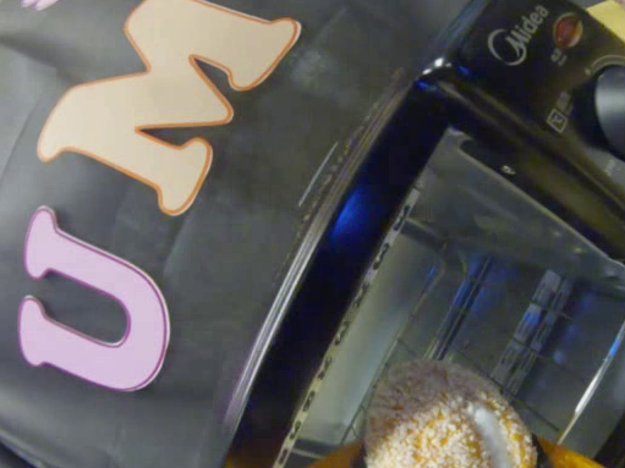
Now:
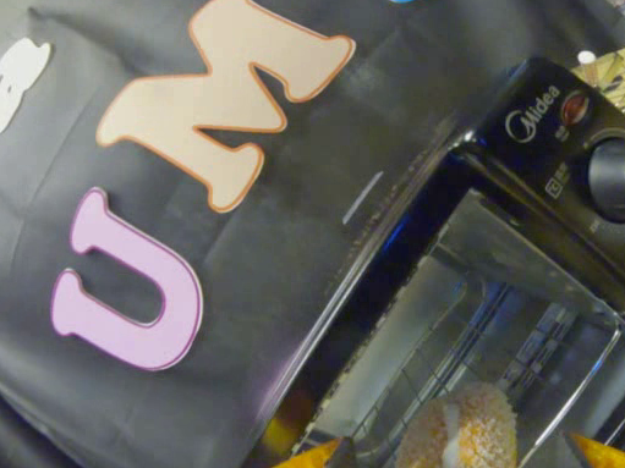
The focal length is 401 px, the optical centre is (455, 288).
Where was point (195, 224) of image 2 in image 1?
[148, 231]
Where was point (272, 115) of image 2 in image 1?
[217, 106]
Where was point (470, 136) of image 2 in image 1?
[442, 62]
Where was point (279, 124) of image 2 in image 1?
[225, 114]
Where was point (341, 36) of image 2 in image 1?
[285, 18]
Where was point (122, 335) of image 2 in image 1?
[93, 358]
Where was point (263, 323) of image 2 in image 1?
[233, 327]
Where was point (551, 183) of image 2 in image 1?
[552, 115]
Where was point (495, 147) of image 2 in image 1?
[478, 74]
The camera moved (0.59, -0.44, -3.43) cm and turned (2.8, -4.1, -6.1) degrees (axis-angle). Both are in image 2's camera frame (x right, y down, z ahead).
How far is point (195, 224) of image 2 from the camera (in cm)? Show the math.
Match in image 1: (148, 231)
Lens distortion: too large to triangulate
Estimated depth ≈ 50.9 cm
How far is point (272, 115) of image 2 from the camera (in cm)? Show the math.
Match in image 1: (217, 106)
Lens distortion: too large to triangulate
Estimated depth ≈ 50.3 cm
